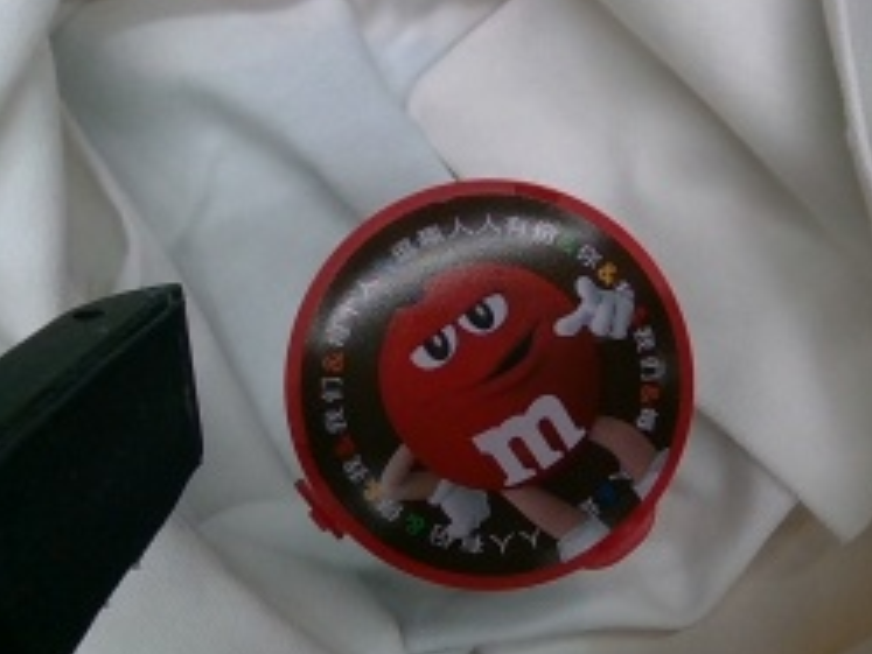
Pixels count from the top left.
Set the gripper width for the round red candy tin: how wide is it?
63 millimeters.
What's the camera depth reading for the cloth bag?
187 millimeters.
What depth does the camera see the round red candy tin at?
116 millimeters.
